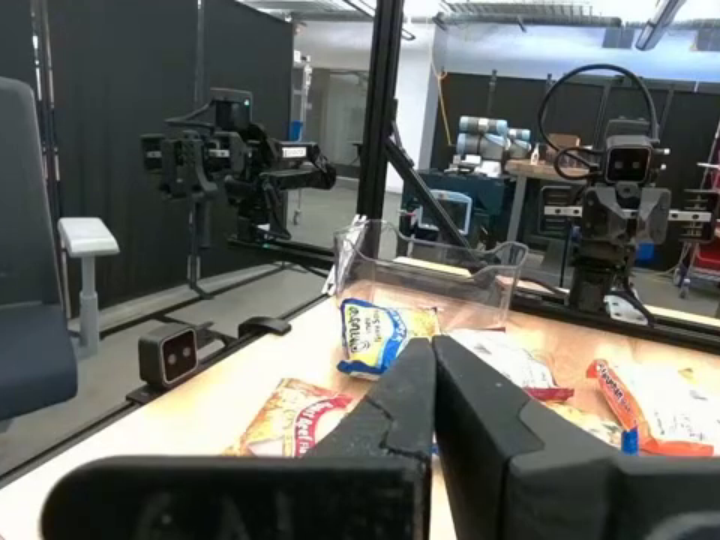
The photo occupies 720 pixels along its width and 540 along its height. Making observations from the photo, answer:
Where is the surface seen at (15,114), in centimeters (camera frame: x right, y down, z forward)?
(-83.8, -37.8, 120.8)

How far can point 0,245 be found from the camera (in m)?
1.236

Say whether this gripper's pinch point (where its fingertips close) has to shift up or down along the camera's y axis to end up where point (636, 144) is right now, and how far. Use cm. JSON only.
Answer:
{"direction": "up", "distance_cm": 16.1}

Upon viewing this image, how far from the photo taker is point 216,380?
1.551 feet

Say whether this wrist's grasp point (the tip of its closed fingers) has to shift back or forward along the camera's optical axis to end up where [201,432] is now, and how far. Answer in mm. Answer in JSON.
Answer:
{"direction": "forward", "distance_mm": 283}

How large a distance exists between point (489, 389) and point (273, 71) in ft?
11.117

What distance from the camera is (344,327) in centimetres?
53.2

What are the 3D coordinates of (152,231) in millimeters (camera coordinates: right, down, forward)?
(-1140, -209, 2711)

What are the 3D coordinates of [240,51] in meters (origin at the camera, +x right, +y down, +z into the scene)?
(-0.704, -1.295, 2.905)

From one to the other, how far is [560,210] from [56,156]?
90.65 inches

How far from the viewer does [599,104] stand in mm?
3802

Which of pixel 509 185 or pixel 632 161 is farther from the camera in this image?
pixel 509 185

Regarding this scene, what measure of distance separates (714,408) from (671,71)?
481.9cm

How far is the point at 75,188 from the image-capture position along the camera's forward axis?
2.305 meters

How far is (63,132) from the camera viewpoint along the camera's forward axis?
220.3 centimetres

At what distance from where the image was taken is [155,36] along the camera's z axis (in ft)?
8.009

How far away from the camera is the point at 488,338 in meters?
0.539

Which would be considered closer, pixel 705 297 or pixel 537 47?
pixel 705 297

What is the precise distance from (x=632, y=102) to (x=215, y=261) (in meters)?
3.371

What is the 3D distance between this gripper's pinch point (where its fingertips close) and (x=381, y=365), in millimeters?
363

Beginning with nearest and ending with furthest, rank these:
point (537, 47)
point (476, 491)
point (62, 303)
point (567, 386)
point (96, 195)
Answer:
1. point (476, 491)
2. point (567, 386)
3. point (62, 303)
4. point (96, 195)
5. point (537, 47)

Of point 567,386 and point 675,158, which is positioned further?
point 675,158

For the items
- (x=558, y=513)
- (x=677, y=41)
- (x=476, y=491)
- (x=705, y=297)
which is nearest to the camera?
(x=558, y=513)

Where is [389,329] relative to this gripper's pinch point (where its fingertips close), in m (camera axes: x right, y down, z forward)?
(0.016, 0.043, 0.401)

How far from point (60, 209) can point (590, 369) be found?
7.934 ft

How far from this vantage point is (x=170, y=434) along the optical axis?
1.269 feet

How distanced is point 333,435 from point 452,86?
4.784 metres
